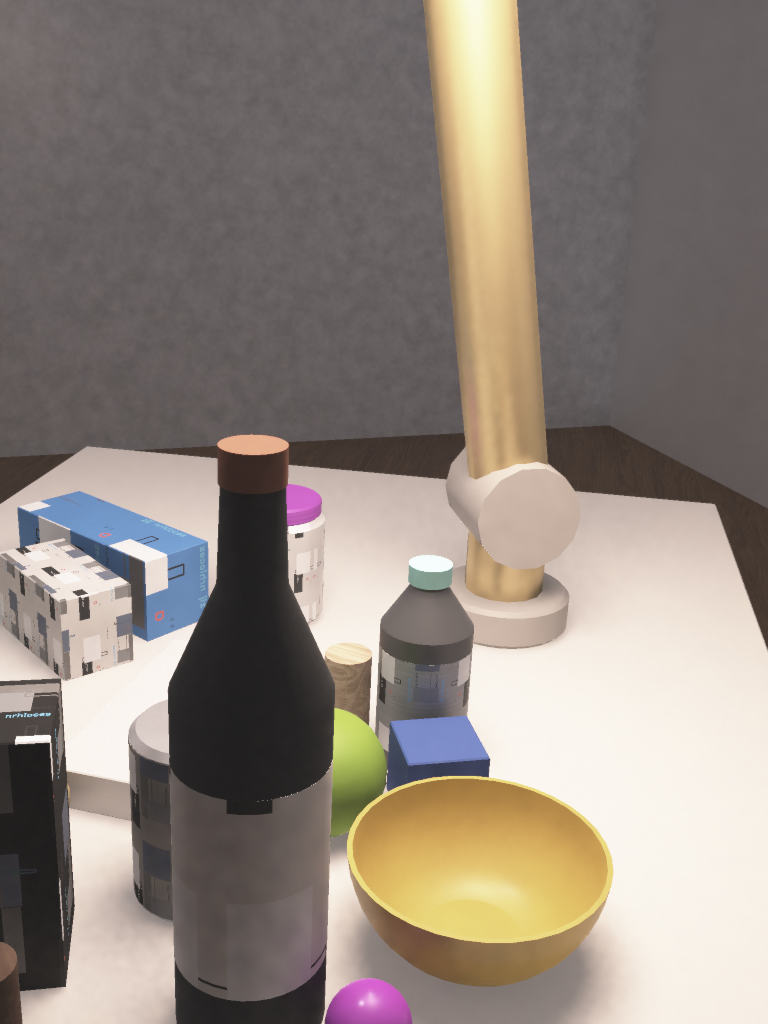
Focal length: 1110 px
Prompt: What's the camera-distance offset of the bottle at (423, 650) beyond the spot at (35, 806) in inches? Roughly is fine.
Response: 8 inches

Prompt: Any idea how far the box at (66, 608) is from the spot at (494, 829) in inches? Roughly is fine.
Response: 15 inches

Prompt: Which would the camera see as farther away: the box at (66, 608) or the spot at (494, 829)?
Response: The box at (66, 608)

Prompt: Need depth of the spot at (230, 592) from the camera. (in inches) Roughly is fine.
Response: 19 inches

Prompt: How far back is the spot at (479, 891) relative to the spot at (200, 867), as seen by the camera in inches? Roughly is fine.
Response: 6 inches

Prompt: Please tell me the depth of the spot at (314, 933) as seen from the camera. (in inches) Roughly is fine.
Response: 21 inches

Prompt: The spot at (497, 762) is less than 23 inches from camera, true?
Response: Nope

